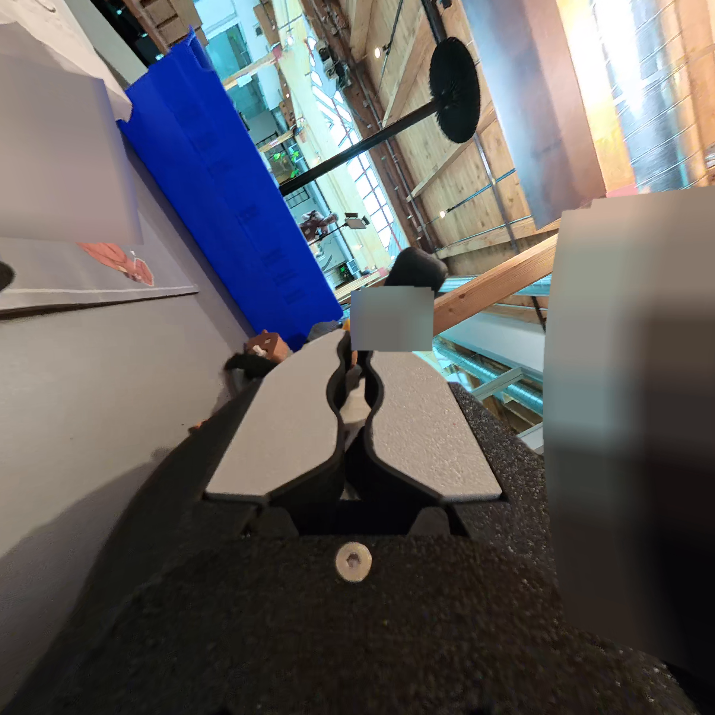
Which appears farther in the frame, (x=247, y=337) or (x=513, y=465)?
(x=247, y=337)

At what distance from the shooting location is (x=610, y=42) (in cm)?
140.9

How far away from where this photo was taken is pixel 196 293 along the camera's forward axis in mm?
248

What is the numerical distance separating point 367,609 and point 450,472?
3.2 centimetres

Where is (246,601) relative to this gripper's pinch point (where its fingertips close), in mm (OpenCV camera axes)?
(-16, 47, -98)

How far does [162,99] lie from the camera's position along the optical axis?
27.0cm

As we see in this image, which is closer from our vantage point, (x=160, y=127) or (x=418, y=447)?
(x=418, y=447)

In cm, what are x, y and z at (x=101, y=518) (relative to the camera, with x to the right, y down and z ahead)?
(-8.3, 5.2, 9.7)

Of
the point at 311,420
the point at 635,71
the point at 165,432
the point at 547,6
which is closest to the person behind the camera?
the point at 311,420

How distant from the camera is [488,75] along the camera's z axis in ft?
6.031

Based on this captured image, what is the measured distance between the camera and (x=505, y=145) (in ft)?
11.142

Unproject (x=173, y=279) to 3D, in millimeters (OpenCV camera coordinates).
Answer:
(-136, -58, 222)

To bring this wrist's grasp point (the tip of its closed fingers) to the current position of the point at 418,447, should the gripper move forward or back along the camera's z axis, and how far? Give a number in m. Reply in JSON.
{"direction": "back", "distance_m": 0.070}

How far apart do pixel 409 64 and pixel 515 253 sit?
2.860 metres

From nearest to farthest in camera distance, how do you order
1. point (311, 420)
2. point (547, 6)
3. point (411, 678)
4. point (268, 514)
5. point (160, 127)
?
point (411, 678) → point (268, 514) → point (311, 420) → point (160, 127) → point (547, 6)

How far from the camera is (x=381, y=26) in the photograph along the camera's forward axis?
14.363 feet

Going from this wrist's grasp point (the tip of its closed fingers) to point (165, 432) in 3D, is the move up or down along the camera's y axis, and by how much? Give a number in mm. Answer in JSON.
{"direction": "down", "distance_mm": 46}

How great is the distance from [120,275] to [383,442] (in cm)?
17.7

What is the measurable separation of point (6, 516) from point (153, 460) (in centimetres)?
5.1

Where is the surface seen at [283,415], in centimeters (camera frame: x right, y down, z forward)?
(-2.0, 1.6, 8.2)

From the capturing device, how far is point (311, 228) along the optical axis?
357.1 cm

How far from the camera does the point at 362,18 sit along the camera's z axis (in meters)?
4.497

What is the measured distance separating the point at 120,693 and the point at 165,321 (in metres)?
0.189

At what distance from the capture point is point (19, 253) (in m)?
0.112

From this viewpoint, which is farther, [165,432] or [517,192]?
[517,192]

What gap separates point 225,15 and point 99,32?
709.8cm

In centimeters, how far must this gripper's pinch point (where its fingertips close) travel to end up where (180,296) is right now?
15.8
